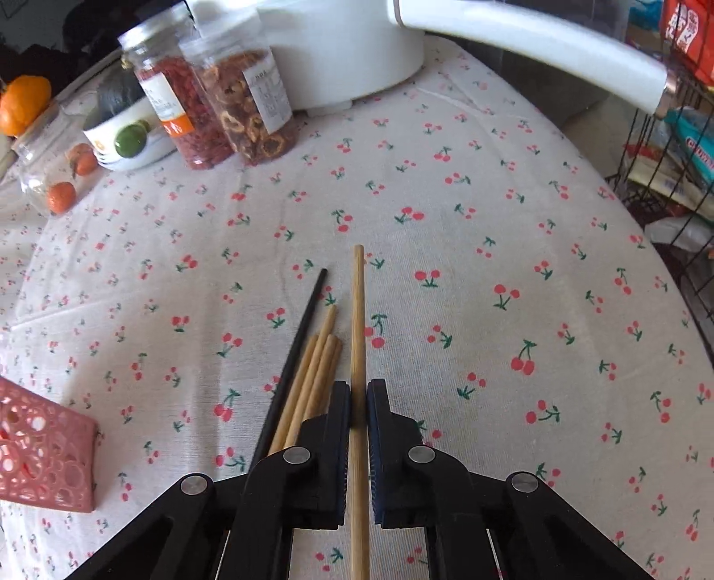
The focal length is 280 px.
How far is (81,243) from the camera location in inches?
9.51

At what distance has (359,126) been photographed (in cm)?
24.6

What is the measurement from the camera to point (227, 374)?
162 millimetres

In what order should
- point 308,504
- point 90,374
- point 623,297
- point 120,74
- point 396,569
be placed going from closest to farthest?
point 308,504, point 396,569, point 623,297, point 90,374, point 120,74

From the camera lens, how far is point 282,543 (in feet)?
0.164

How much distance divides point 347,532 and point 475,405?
0.263 feet

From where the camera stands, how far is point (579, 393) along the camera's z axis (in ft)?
0.421

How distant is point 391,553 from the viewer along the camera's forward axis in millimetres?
110

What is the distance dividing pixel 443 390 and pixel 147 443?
6.47 inches

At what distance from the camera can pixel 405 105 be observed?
0.833ft

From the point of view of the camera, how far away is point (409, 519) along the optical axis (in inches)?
2.53

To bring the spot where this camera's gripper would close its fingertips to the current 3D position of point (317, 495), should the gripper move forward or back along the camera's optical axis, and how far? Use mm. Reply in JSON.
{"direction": "back", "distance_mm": 63}

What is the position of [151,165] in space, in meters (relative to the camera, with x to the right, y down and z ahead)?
(-0.217, -0.141, 0.276)

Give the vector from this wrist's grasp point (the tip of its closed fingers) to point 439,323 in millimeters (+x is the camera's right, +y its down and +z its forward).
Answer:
(39, -25, 30)

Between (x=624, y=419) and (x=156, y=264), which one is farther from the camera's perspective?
(x=156, y=264)

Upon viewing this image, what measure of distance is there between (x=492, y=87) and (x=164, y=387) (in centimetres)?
37.0

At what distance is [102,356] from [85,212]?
0.207 m

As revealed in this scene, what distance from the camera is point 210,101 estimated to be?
7.53 inches

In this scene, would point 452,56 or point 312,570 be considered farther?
point 452,56

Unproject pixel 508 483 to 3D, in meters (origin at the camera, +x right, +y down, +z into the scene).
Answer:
(0.035, 0.043, 0.064)

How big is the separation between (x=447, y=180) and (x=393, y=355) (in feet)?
0.406

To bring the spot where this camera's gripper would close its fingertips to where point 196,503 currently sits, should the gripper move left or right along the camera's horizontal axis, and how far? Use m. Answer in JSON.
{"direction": "left", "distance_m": 0.037}

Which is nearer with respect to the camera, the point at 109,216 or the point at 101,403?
the point at 101,403

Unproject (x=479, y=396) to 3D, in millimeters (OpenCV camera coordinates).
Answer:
(55, 44, 138)

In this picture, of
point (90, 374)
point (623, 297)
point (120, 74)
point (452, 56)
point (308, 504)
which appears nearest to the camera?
point (308, 504)

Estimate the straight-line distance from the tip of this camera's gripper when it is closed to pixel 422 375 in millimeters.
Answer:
34

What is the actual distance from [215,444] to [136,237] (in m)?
0.187
